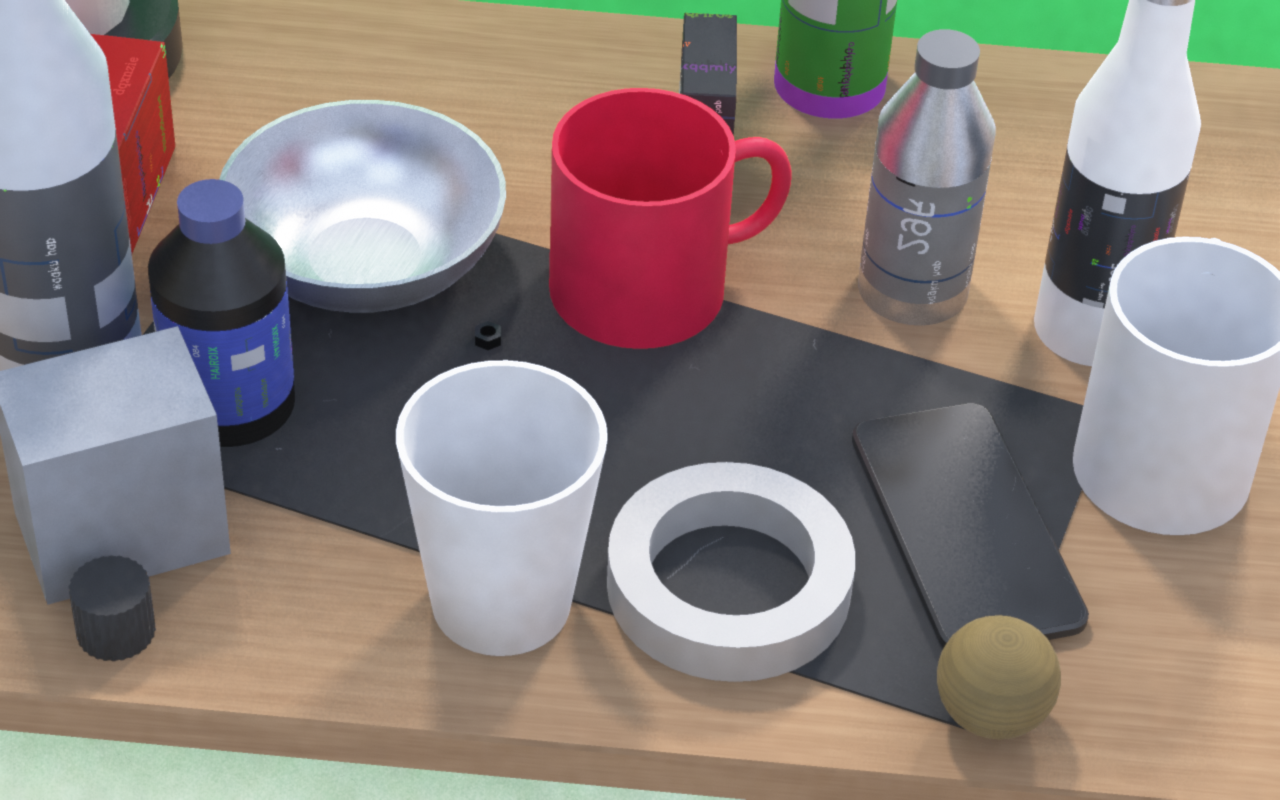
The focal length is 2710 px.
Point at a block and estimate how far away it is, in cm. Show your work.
Pixel: (114, 459)
Opposite edges: (87, 349), (140, 564)
Size in the image = √((140 − 87)² + (564 − 349)²) = 221 px
Actual size ≈ 10.1 cm
Distance = focal length × actual size / size in the image = 2710 × 10.1 / 221 = 123.9 cm
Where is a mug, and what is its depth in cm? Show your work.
Pixel: (1172, 408)
Opposite edges: (1152, 532), (1215, 239)
Size in the image = √((1215 − 1152)² + (532 − 239)²) = 300 px
Actual size ≈ 14.1 cm
Distance = focal length × actual size / size in the image = 2710 × 14.1 / 300 = 127.4 cm
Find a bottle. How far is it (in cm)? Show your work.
Pixel: (228, 309)
Opposite edges: (153, 319), (288, 306)
Size in the image = √((288 − 153)² + (319 − 306)²) = 136 px
Actual size ≈ 6.2 cm
Distance = focal length × actual size / size in the image = 2710 × 6.2 / 136 = 123.5 cm
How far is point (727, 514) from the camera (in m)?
1.276
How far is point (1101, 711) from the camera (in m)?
1.213
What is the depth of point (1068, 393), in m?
1.356
